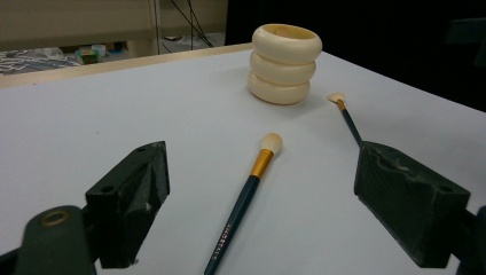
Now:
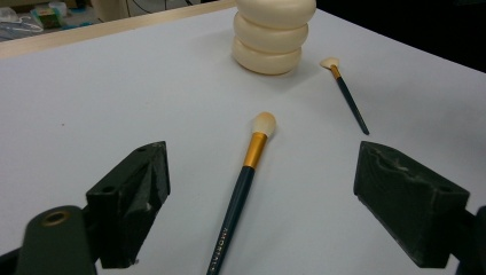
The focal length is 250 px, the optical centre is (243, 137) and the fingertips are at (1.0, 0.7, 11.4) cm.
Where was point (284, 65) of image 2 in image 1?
[294, 96]
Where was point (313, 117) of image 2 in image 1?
[318, 141]
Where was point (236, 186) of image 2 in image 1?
[242, 192]
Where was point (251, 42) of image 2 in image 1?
[264, 75]
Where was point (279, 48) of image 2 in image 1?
[289, 81]
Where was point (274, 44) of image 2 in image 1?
[285, 77]
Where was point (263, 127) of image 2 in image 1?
[270, 145]
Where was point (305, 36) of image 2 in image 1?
[313, 71]
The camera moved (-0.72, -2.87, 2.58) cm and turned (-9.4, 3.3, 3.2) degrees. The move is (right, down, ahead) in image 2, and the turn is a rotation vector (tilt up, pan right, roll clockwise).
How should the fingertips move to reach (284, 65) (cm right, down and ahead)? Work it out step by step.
In image 1: (294, 96)
Lens distortion: small
Without the rotation = (294, 96) rotated by (9.4, -3.3, -3.2) degrees = (277, 50)
Disparity in y = 50 - 65 = -15 px
Pixels from centre = 50 - 137 = -87 px
Depth = (focal length · move down - pixels from centre · move ahead) / disparity = (250 · (-2.87) - (-87) · 2.58) / (-15) = (-717.5 - (-224.46)) / (-15) = -493.04 / (-15) = 32.9 cm
Right of the camera = (x - centre x) · depth / focal length = (284 - 243) · 32.9 / 250 = 5.4 cm
Down from the camera = (y - centre y) · depth / focal length = (65 - 137) · 32.9 / 250 = -9.5 cm
Offset = (right, down, depth) - fingertips = (5.4, -9.5, 32.9) - (1.0, 0.7, 11.4) = (4.4, -10.2, 21.5) cm
Between the fingers? no
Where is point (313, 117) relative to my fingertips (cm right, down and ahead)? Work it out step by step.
In image 1: (318, 141)
Lens distortion: small
Without the rotation = (318, 141) rotated by (9.4, -3.3, -3.2) degrees = (302, 96)
Disparity in y = 96 - 117 = -21 px
Pixels from centre = 96 - 137 = -41 px
Depth = (focal length · move down - pixels from centre · move ahead) / disparity = (250 · (-2.87) - (-41) · 2.58) / (-21) = (-717.5 - (-105.78)) / (-21) = -611.72 / (-21) = 29.1 cm
Right of the camera = (x - centre x) · depth / focal length = (313 - 243) · 29.1 / 250 = 8.1 cm
Down from the camera = (y - centre y) · depth / focal length = (117 - 137) · 29.1 / 250 = -2.3 cm
Offset = (right, down, depth) - fingertips = (8.1, -2.3, 29.1) - (1.0, 0.7, 11.4) = (7.1, -3.0, 17.7) cm
Between the fingers? no
